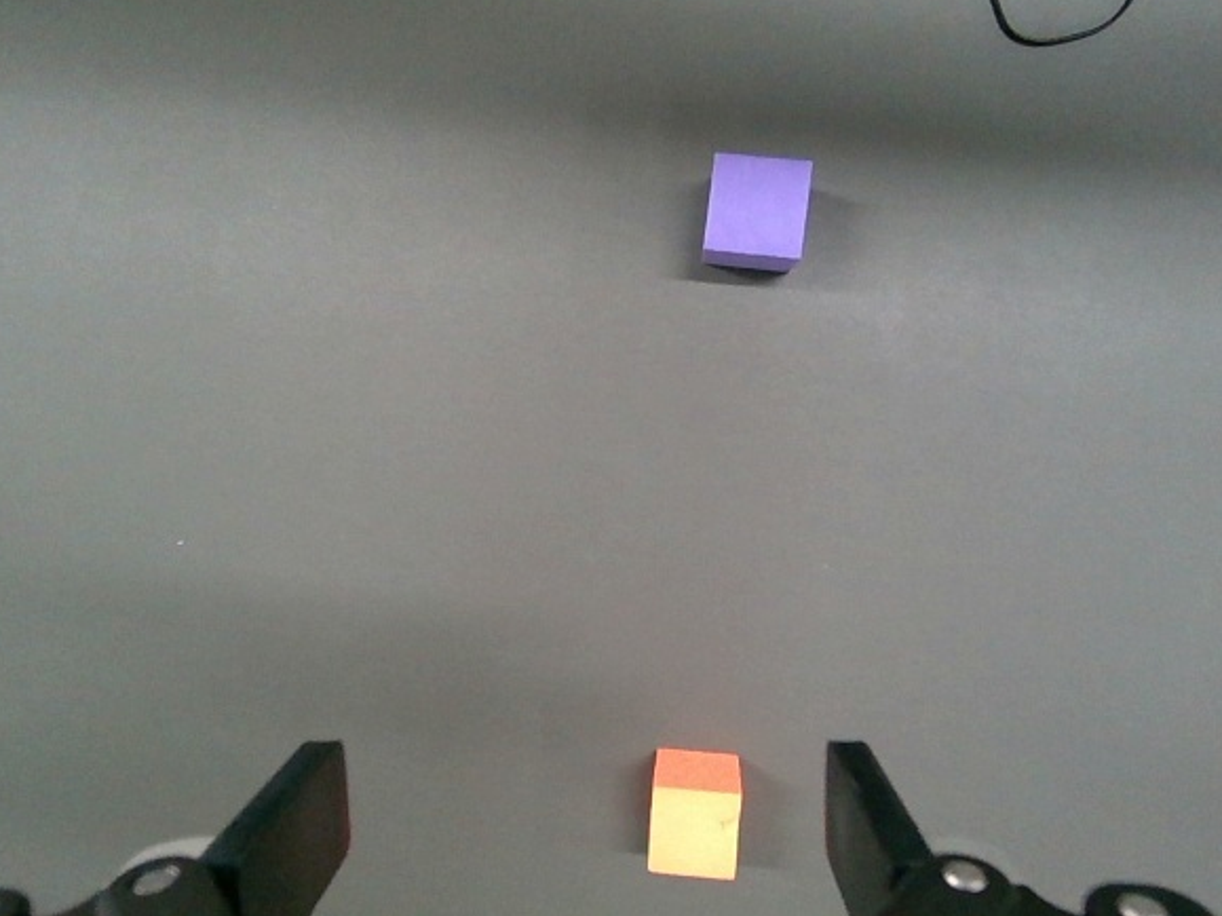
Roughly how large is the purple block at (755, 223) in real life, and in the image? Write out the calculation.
Physical size ≈ 6.7 cm
Opposite edges: (751, 267), (763, 158)
Apparent size = √((763 − 751)² + (267 − 158)²) = 110 px
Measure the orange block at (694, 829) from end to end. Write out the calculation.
Physical size ≈ 8.3 cm
Opposite edges: (691, 877), (700, 753)
Apparent size = √((700 − 691)² + (877 − 753)²) = 124 px
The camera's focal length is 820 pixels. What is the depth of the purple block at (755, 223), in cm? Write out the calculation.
Distance = focal length × physical size / apparent size = 820 × 6.7 / 110 = 49.9 cm
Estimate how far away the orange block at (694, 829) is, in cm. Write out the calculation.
Distance = focal length × physical size / apparent size = 820 × 8.3 / 124 = 54.9 cm
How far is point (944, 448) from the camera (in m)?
0.570
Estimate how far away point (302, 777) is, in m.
0.136
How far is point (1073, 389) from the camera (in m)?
0.558
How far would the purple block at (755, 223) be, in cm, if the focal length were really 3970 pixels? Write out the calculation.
Distance = focal length × physical size / apparent size = 3970 × 6.7 / 110 = 241.8 cm
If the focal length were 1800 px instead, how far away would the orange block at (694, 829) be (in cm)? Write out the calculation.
Distance = focal length × physical size / apparent size = 1800 × 8.3 / 124 = 120.5 cm
